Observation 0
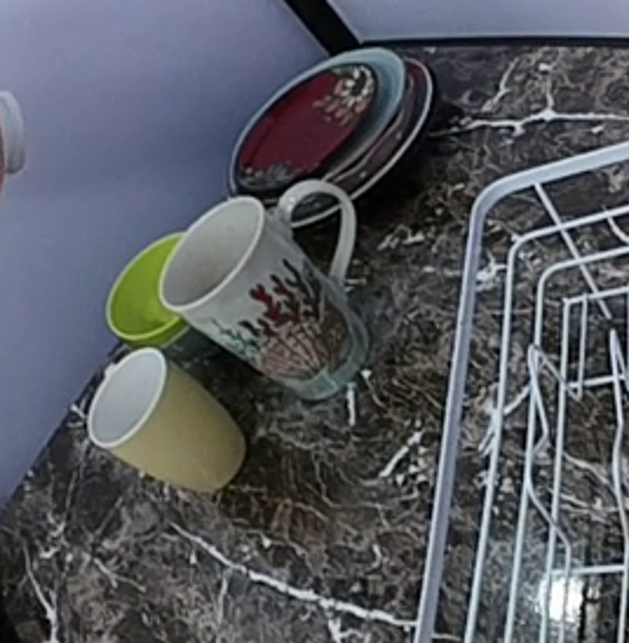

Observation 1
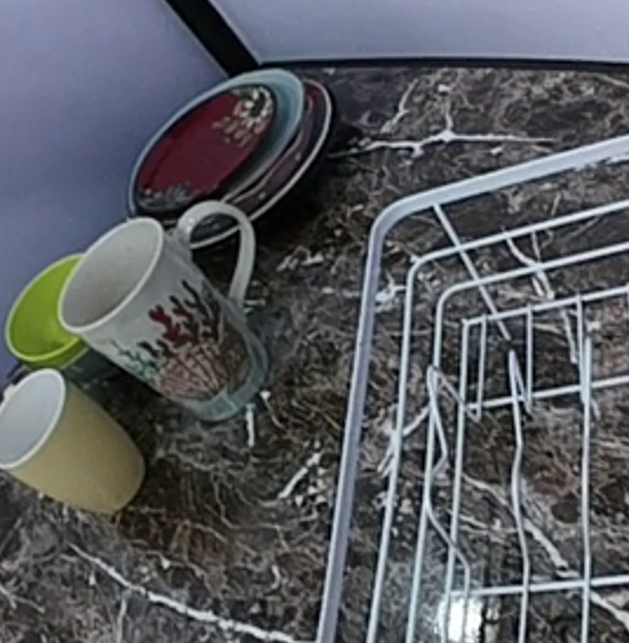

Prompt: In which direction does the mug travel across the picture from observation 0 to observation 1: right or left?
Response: left

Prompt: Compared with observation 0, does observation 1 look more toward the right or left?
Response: right

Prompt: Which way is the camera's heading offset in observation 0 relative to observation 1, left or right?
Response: left

